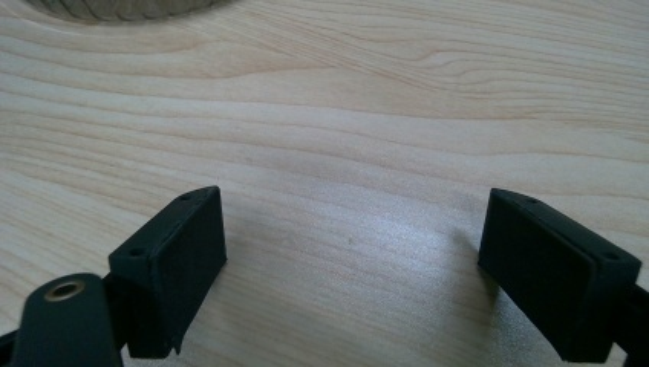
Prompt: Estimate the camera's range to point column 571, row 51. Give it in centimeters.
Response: Approximately 15 cm.

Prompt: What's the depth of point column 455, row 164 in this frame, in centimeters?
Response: Roughly 12 cm from the viewpoint.

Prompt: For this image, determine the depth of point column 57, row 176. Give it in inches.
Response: Looks like 5 in.

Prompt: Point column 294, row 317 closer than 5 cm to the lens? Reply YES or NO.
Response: NO.

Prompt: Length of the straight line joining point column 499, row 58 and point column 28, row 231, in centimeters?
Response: Approximately 19 cm.

